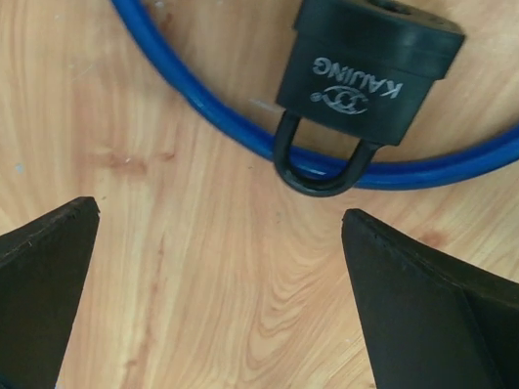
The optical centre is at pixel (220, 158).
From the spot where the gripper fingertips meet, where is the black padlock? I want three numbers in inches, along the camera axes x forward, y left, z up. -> (-0.2, -2.1, 2.2)
